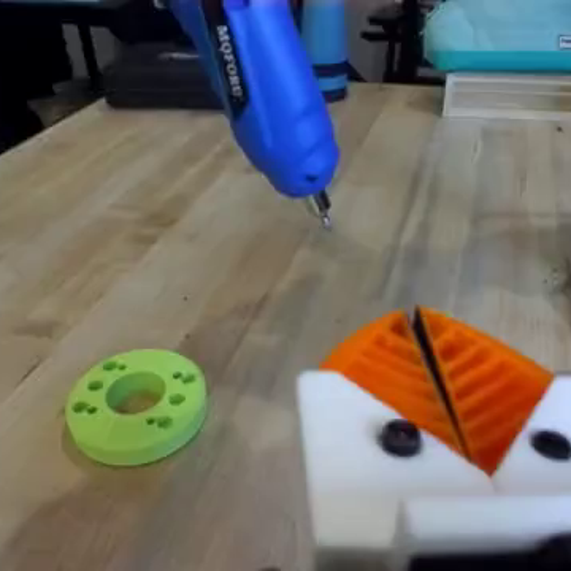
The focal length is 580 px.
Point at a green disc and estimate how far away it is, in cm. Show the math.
Pixel: (138, 397)
Edge pixels: (69, 424), (205, 391)
Apparent size = √((205 - 69)² + (424 - 391)²) = 140 px
Actual size ≈ 8.4 cm
Distance = focal length · actual size / apparent size = 580 · 8.4 / 140 = 34.8 cm
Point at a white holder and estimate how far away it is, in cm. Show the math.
Pixel: (482, 95)
Edge pixels: (517, 118), (519, 75)
Apparent size = √((519 - 517)² + (118 - 75)²) = 43 px
Actual size ≈ 5.5 cm
Distance = focal length · actual size / apparent size = 580 · 5.5 / 43 = 74.2 cm
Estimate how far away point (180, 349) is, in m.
0.433
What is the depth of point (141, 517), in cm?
32.0
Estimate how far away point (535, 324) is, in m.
0.438
